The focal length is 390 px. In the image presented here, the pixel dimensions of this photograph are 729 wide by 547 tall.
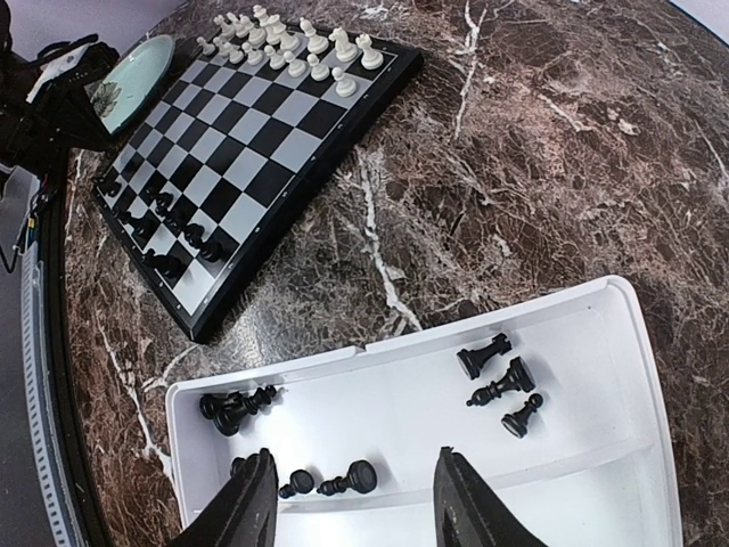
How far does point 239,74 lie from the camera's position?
0.341 m

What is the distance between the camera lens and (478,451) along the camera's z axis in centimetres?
18.7

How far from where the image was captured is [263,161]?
11.37 inches

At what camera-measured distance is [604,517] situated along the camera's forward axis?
0.150 m

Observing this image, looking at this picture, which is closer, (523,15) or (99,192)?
(523,15)

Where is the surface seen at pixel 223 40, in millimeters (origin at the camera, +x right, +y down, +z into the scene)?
(-152, -273, 384)

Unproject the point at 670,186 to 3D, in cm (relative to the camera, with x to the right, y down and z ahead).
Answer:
(20.5, -5.7, 19.1)

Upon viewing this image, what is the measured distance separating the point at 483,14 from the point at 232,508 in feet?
1.251

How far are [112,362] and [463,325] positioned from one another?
312 millimetres

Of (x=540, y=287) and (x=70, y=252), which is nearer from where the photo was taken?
(x=540, y=287)

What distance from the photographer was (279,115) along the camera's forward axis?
29.9 cm

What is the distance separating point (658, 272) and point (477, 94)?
178mm

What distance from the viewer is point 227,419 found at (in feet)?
0.751

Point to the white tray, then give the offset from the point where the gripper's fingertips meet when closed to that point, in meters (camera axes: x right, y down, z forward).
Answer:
(399, 421), offset (0.025, 0.030, 0.114)

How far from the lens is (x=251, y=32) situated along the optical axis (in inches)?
13.65

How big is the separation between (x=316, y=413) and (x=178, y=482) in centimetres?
10.0

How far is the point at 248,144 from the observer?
0.990ft

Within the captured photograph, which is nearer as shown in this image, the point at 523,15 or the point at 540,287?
the point at 540,287
